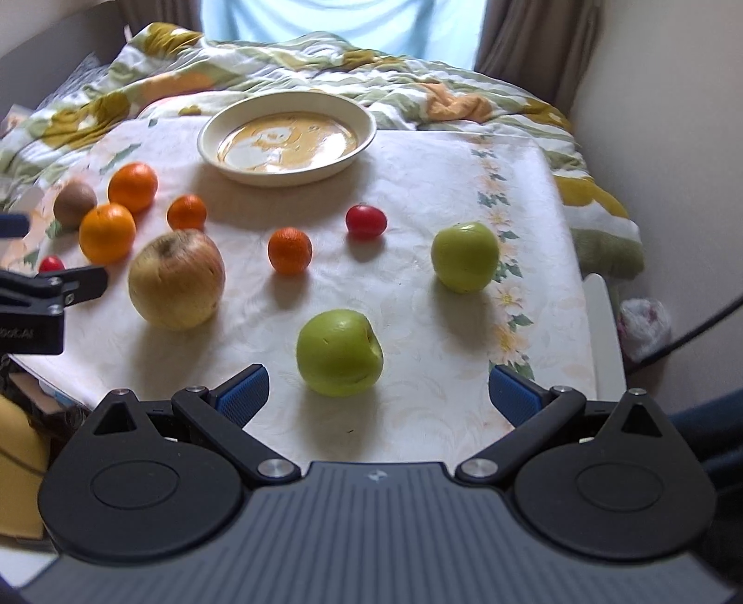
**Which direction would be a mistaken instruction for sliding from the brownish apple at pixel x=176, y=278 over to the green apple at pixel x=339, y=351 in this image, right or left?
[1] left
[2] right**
1

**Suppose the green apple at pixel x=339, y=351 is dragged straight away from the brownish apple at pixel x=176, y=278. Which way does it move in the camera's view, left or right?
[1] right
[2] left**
1

